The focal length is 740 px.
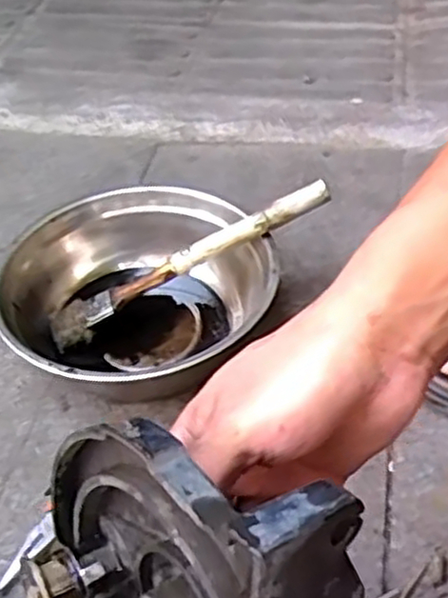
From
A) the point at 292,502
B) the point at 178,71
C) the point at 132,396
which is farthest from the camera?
the point at 178,71

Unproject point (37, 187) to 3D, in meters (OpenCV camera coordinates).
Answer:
(-0.221, -0.132, 0.875)

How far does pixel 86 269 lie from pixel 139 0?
676mm

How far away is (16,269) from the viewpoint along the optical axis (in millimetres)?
665

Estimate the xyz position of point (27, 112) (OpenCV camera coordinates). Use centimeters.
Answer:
(-25.3, -23.8, 95.0)

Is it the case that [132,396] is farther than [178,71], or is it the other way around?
[178,71]

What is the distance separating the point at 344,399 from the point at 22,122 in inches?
30.41

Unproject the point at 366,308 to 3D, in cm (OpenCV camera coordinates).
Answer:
(5.6, 0.4, 29.6)

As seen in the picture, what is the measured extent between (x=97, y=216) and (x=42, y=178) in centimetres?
19.7

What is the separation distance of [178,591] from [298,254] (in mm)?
538

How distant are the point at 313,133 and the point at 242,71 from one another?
0.590 feet

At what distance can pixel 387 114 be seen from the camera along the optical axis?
2.980 ft

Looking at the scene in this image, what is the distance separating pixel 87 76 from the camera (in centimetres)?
102.7

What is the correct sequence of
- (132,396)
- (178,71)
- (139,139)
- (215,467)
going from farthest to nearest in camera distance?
(178,71)
(139,139)
(132,396)
(215,467)

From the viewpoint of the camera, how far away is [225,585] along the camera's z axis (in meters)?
0.219

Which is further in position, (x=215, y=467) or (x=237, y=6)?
(x=237, y=6)

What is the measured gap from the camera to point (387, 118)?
0.904 metres

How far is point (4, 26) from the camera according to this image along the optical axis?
1161mm

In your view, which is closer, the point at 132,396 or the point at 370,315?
the point at 370,315

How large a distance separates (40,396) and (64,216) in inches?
7.13

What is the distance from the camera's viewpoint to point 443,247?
0.993 feet

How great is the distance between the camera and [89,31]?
113.6 cm

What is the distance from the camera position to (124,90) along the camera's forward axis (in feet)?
3.240
